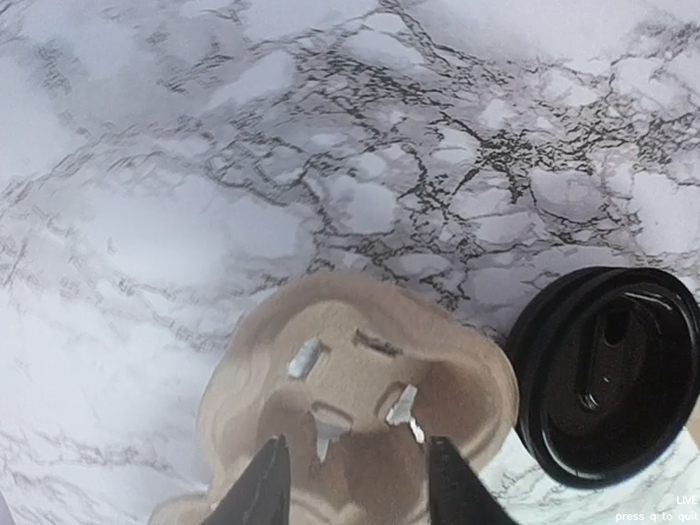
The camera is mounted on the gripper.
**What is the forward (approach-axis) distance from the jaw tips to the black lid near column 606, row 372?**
40 mm

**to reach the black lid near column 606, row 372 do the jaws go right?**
Yes

